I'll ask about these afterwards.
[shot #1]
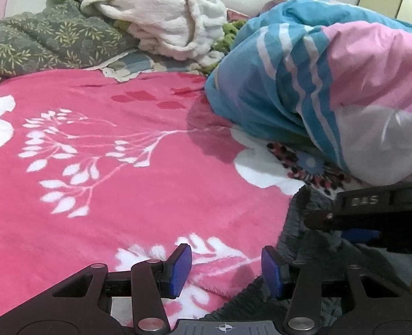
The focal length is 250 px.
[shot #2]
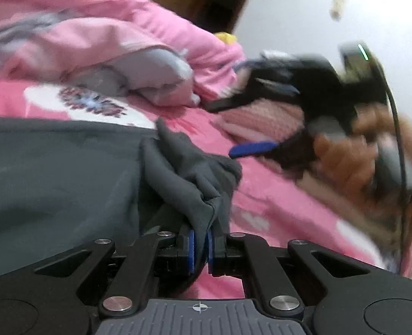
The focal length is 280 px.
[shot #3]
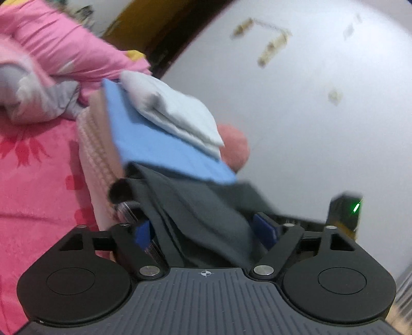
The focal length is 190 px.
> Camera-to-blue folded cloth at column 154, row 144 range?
20.4 centimeters.
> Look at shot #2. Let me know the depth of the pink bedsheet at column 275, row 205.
37.0 centimeters.
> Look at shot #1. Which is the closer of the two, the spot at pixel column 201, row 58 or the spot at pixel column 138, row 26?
The spot at pixel column 138, row 26.
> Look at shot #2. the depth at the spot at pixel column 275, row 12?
180.8 centimeters.
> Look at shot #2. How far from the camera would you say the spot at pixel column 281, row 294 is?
6.5 centimeters.
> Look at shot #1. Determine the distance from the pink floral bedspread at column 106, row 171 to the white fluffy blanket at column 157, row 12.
38.2 centimeters.
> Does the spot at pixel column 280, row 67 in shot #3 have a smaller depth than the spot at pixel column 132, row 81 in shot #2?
No.
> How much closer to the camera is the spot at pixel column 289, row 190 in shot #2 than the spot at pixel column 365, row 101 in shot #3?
38.0 centimeters.
